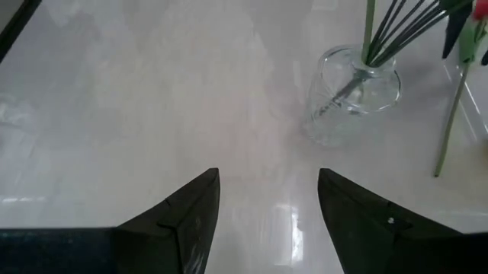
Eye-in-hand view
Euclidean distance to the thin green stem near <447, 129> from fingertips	28 centimetres
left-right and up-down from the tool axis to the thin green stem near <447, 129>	right: 22 centimetres, down: 3 centimetres
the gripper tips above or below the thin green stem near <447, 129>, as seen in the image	below
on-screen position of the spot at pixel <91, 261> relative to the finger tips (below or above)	below
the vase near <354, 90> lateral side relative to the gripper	right
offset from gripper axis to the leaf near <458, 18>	right: 22 centimetres, up: 8 centimetres
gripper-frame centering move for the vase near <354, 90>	right: 6 centimetres, up: 3 centimetres
